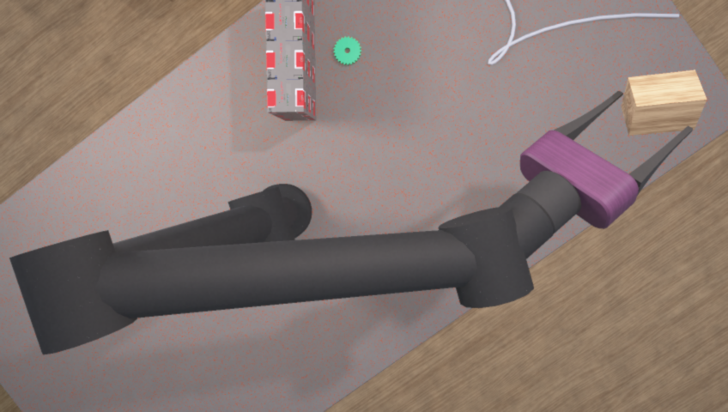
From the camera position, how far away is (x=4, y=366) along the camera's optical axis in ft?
3.40

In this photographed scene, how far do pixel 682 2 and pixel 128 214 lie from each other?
74.64 inches

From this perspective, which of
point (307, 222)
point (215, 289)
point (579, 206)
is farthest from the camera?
point (307, 222)

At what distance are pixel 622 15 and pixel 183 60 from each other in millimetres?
1477

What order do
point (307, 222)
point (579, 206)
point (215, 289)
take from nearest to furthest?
point (215, 289)
point (579, 206)
point (307, 222)

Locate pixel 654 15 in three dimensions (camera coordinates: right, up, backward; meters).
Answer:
(0.520, 0.342, -0.938)

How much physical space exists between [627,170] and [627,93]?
0.38 meters

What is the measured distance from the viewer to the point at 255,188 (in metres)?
0.99

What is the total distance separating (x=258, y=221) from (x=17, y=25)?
174.2 centimetres

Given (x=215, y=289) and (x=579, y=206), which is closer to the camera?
(x=215, y=289)

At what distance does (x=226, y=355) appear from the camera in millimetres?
1020

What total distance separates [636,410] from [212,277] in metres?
1.97

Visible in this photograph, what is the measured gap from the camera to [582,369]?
192.0cm

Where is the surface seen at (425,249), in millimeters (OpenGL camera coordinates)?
(61, -43, -524)

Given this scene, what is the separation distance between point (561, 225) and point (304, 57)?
0.48 m

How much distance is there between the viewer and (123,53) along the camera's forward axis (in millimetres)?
1896

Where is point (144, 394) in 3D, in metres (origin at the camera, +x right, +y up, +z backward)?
(-0.432, -0.371, -1.031)

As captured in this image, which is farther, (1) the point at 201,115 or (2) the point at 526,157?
(1) the point at 201,115

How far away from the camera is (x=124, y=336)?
102.4cm

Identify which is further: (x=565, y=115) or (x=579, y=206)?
(x=565, y=115)

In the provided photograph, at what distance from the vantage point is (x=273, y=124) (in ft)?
3.23

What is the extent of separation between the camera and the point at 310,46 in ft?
2.97

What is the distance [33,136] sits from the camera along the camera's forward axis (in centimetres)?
193.0
